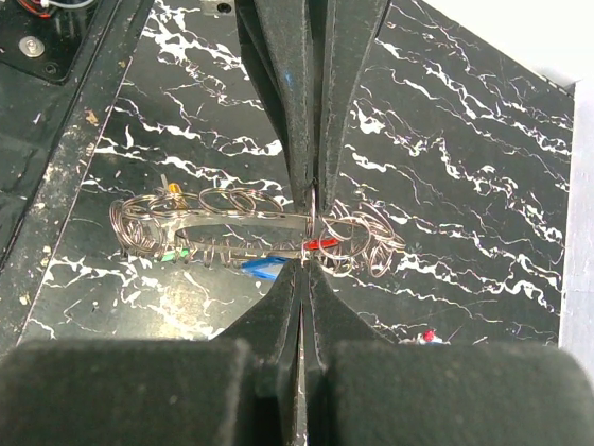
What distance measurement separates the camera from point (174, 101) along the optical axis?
17.43 inches

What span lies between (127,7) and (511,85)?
1.937 ft

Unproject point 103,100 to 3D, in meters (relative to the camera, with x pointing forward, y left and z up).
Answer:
(0.421, 0.196, 0.124)

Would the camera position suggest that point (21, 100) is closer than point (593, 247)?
Yes

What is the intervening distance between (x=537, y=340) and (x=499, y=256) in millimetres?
145

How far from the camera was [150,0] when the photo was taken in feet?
1.467

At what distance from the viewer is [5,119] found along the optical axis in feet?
1.246

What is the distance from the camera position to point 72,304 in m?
0.381

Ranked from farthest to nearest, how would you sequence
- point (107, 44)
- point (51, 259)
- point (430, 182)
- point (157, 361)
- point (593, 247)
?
point (593, 247)
point (430, 182)
point (107, 44)
point (51, 259)
point (157, 361)

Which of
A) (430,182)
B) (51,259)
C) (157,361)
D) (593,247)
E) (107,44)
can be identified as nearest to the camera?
(157,361)

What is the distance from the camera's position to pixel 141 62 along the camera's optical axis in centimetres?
43.4

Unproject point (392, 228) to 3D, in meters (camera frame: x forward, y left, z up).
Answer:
(0.541, -0.125, -0.008)

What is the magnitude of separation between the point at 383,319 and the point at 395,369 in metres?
0.506

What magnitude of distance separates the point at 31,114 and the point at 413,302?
1.549 ft

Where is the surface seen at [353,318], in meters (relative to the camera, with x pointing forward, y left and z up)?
(0.091, -0.013, -0.021)

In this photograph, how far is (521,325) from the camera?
0.613 m

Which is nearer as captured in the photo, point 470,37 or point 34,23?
point 34,23

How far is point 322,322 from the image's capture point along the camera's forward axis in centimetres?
8.8

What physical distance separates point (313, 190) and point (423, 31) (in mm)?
566

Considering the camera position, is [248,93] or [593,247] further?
[593,247]

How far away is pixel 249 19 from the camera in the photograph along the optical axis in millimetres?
131

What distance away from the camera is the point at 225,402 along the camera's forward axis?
3.1 cm

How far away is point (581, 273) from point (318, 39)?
70.1cm
